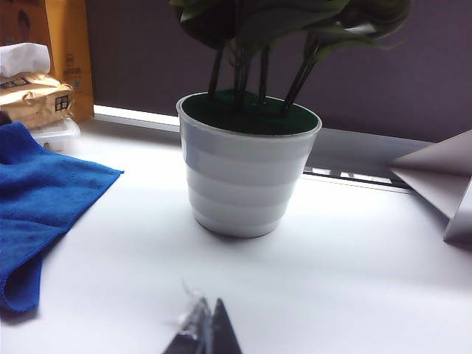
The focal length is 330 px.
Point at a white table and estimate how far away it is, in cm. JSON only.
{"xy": [354, 280], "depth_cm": 34.7}
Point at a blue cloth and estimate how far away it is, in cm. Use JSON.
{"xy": [40, 206], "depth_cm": 38.9}
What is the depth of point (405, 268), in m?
0.374
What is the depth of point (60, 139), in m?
0.520
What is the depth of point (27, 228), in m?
0.352
